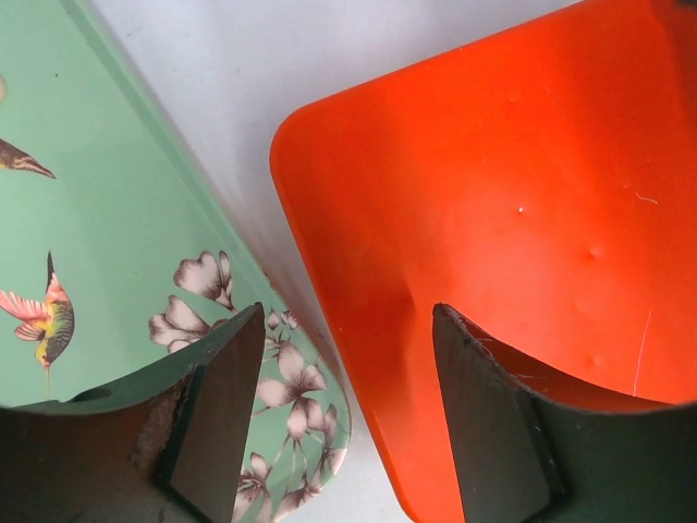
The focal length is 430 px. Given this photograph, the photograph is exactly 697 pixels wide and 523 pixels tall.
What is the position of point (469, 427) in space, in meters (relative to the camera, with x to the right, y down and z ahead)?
(0.029, 0.040, 0.103)

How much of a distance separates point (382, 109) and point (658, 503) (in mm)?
146

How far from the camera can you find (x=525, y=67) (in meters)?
0.16

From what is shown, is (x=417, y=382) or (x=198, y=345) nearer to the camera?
(x=198, y=345)

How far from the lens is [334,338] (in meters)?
0.17

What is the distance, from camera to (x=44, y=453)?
0.161ft

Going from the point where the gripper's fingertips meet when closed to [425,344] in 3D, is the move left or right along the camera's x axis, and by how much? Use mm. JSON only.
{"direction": "right", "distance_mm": 31}

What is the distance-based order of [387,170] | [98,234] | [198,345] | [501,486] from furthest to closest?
[98,234] > [387,170] > [198,345] > [501,486]

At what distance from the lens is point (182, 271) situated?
22.0 centimetres

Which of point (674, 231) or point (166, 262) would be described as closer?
point (674, 231)

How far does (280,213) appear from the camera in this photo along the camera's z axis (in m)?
0.22

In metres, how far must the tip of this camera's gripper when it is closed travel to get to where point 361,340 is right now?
0.02

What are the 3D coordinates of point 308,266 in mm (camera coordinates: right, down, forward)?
(-17, 1, 166)

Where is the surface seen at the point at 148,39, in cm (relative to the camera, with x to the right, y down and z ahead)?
(-10.5, -11.6, 21.8)

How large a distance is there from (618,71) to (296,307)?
176mm

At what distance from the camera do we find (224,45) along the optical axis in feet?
0.72

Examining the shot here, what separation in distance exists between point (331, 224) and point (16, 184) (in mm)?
171

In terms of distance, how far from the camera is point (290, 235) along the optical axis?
0.22 m

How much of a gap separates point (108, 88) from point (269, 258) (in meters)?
0.12

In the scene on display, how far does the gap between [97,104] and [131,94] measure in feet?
0.06

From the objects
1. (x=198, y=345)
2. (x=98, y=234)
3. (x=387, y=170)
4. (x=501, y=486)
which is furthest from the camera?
(x=98, y=234)

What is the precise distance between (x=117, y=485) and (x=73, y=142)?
0.688 ft

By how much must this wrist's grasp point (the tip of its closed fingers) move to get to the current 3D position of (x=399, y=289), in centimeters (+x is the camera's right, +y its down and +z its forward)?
(2.0, -0.8, 1.6)

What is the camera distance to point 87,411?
6.0 centimetres

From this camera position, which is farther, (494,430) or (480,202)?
(480,202)

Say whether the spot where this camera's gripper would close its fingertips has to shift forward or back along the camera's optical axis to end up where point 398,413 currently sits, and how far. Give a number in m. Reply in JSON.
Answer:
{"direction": "forward", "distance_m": 0.020}

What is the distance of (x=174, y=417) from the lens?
0.08 metres
